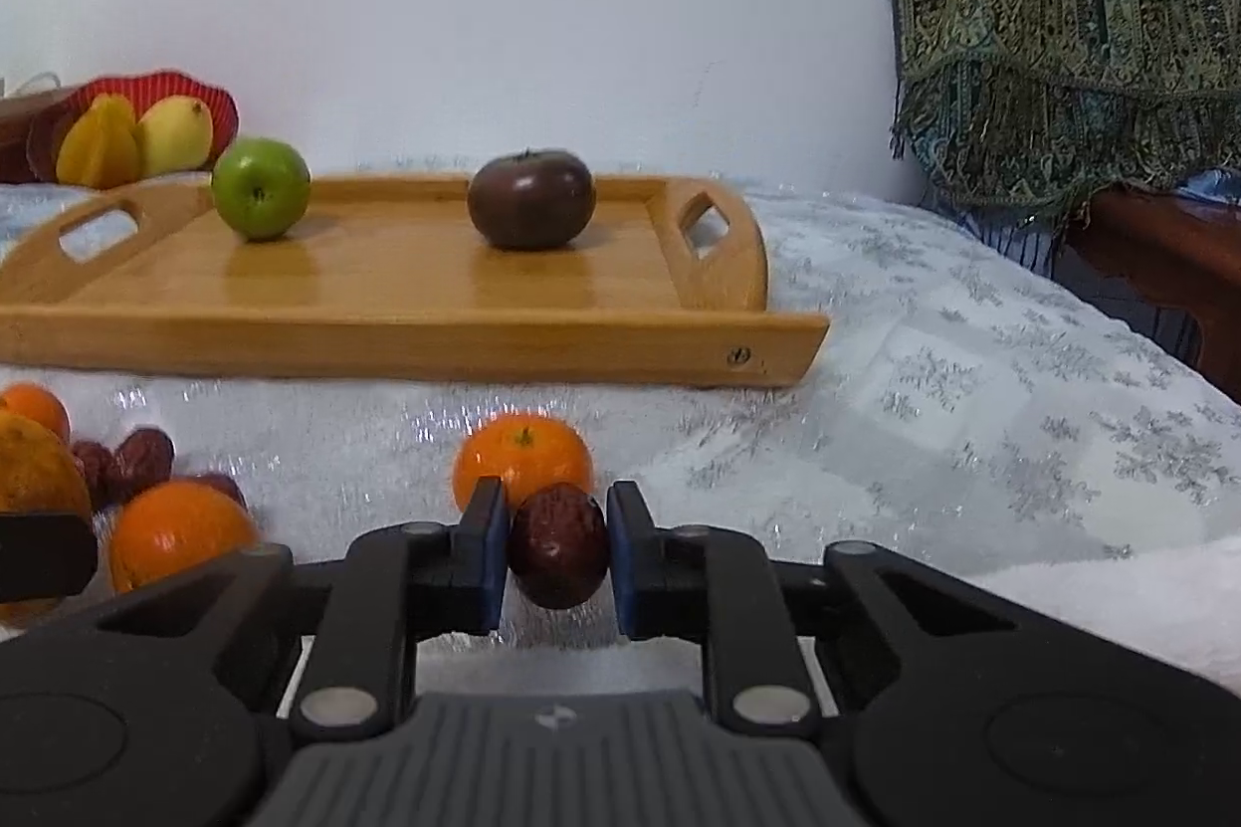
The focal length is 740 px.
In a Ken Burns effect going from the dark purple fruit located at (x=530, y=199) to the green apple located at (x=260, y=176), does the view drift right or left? left
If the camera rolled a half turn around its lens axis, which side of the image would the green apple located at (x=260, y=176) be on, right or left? right
